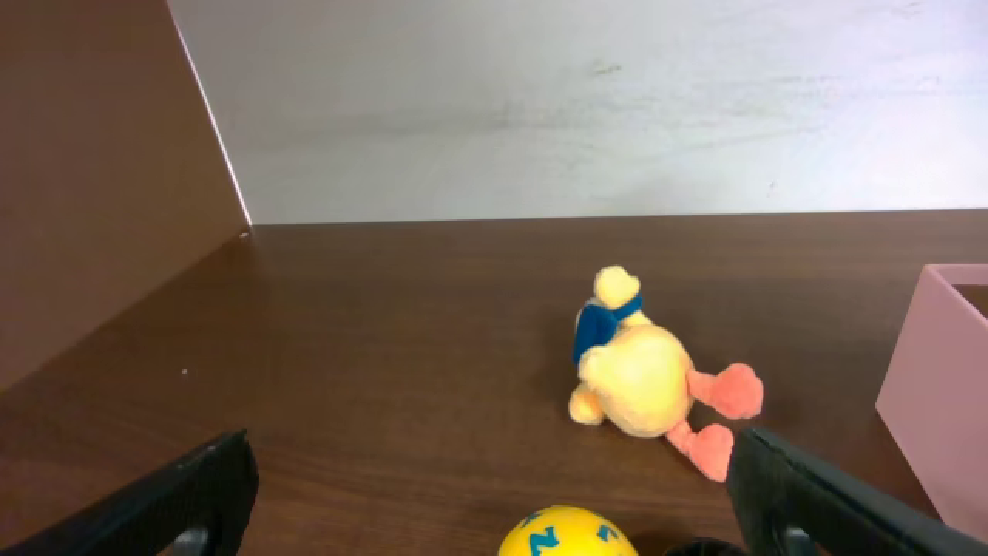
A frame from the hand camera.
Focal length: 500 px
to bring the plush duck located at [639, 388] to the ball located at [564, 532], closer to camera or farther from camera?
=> closer
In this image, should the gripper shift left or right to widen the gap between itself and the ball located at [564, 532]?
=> left
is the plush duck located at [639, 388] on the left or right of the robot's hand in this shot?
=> right
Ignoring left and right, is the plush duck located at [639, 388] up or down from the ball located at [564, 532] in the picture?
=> up
